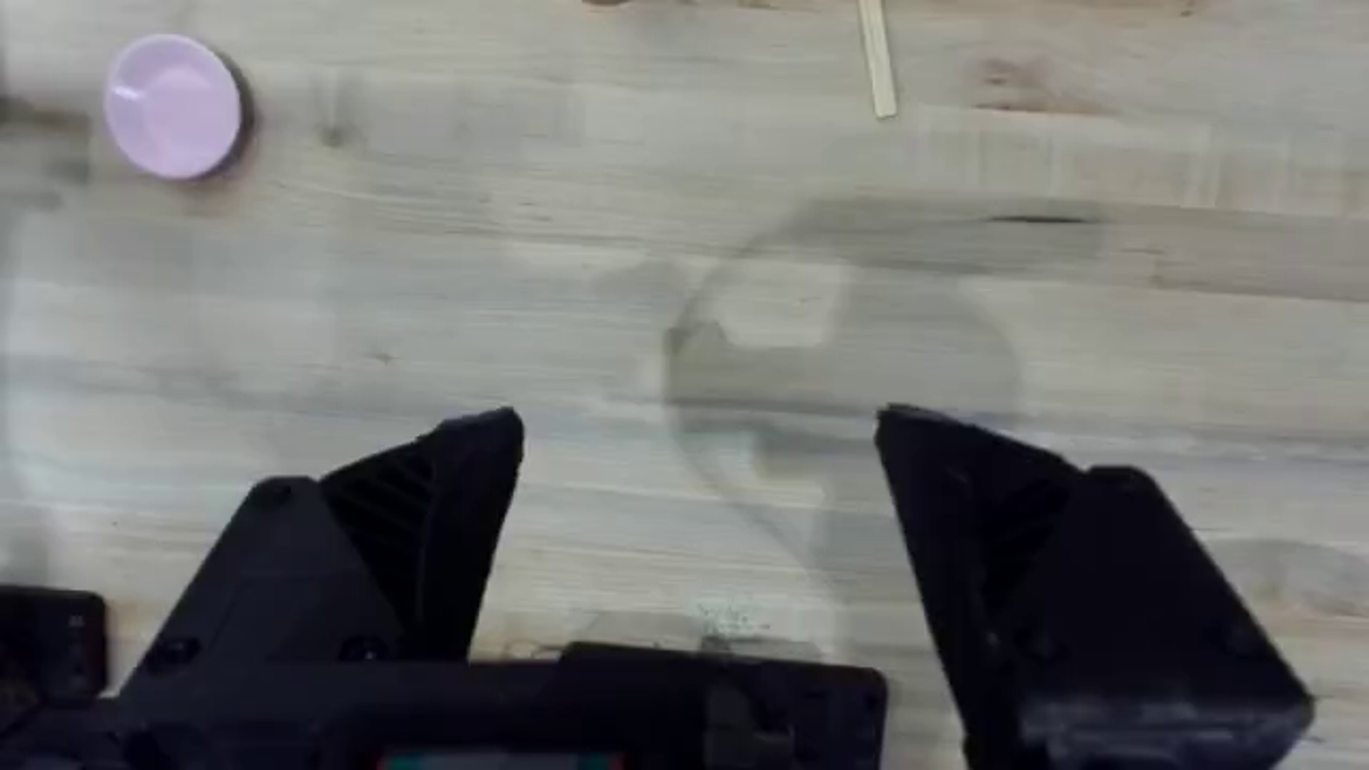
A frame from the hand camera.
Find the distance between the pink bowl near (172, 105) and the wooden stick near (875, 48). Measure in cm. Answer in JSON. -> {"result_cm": 40.3}
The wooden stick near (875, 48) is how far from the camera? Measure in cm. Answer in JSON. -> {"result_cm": 43.2}
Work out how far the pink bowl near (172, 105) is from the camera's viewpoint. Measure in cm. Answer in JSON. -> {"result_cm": 45.1}
